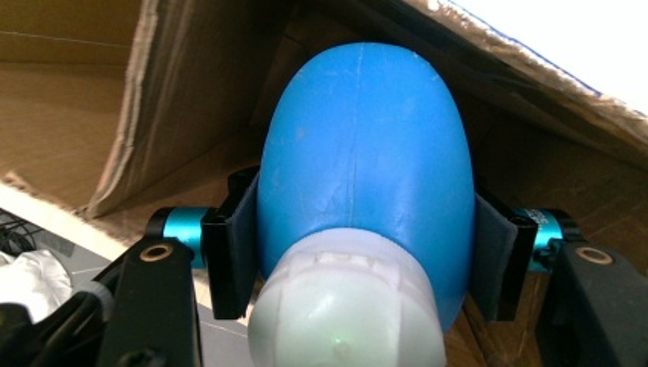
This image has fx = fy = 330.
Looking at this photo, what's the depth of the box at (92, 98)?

0.159 metres

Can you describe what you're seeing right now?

A black gripper with teal accents is holding a blue bottle with a pale, translucent cap above some open cardboard, with a grey floor and some white material off to the left.

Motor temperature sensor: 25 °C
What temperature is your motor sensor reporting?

My motor temperature sensor reads 25 °C.

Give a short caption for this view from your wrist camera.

Blue bottle held in a gripper

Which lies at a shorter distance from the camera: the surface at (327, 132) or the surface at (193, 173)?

the surface at (327, 132)

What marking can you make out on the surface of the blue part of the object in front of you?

A thin seam line runs lengthwise along it.

